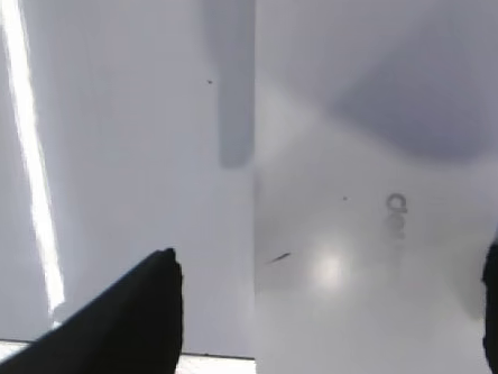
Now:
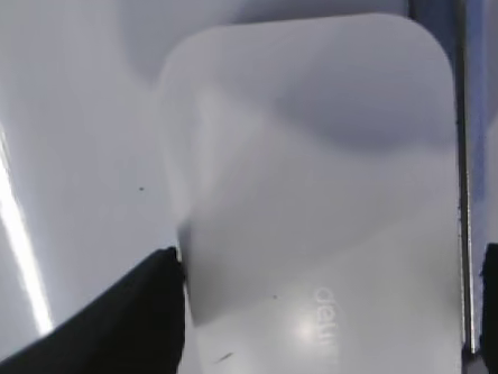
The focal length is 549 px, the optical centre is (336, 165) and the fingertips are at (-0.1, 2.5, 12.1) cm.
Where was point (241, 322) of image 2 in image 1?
[302, 224]
